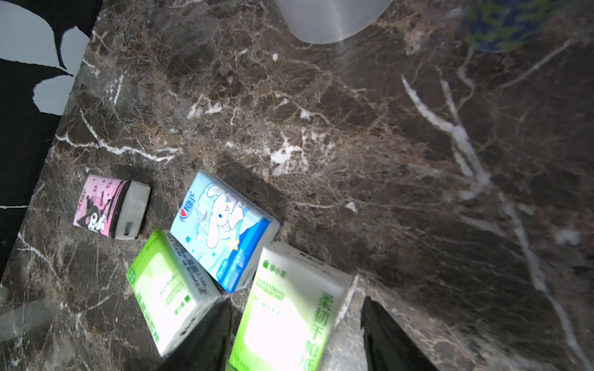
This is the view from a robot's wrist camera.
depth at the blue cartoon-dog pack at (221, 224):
5.8 in
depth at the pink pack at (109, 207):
7.8 in
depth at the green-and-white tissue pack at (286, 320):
4.7 in
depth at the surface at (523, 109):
4.4 in
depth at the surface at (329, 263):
5.6 in
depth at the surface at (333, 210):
5.7 in
